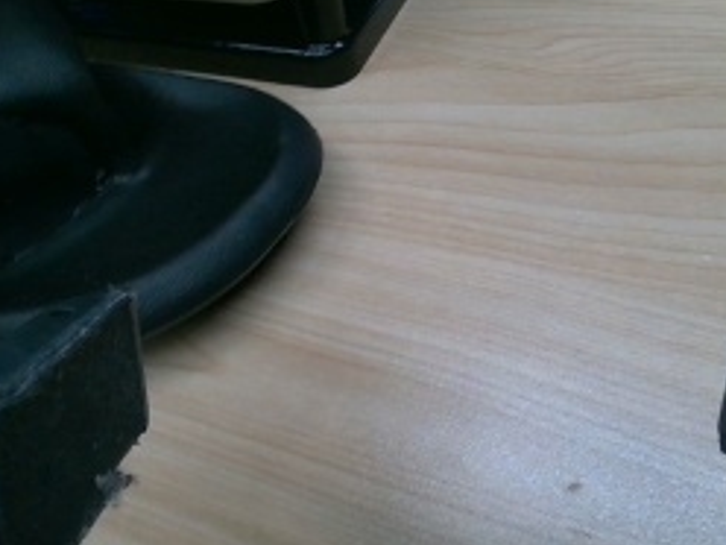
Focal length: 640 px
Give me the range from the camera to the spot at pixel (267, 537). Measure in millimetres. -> 126 mm
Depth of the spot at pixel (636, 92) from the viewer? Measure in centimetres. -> 20.2 cm
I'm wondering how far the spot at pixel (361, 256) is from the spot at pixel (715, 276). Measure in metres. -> 0.088 m
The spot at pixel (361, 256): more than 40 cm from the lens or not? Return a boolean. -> false
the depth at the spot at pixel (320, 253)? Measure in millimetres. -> 174 mm
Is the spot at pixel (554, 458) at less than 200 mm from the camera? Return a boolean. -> true
